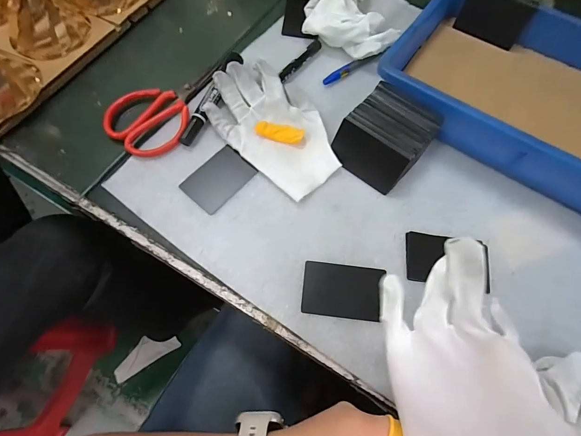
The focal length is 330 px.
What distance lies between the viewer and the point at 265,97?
39.3cm

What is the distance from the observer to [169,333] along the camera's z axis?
0.86m

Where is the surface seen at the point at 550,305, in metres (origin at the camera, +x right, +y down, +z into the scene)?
(0.265, 0.089, 0.329)

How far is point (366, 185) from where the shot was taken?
1.239 ft

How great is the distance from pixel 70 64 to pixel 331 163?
0.35 m

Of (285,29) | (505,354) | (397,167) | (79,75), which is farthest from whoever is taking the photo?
(285,29)

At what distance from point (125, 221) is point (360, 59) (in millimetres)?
356

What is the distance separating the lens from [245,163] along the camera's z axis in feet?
1.24

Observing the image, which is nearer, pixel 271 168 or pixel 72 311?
pixel 271 168

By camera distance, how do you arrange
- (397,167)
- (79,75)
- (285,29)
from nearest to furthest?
(397,167)
(79,75)
(285,29)

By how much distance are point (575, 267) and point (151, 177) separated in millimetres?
474

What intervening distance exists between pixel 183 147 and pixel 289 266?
18.9cm

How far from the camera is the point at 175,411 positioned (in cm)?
42.0

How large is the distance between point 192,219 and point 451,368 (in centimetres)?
27.2

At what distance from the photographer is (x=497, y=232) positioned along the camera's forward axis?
0.36 meters

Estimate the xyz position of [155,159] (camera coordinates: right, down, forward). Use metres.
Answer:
(-0.156, -0.068, 0.380)

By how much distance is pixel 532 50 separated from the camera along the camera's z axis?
0.45 meters

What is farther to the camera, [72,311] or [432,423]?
[72,311]

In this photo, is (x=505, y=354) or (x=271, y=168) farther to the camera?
(x=271, y=168)

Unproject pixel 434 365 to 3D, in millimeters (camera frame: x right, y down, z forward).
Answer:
(100, 103, 226)

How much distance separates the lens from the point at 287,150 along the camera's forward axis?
0.38m

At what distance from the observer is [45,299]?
0.44 meters

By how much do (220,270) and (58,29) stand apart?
13.99 inches
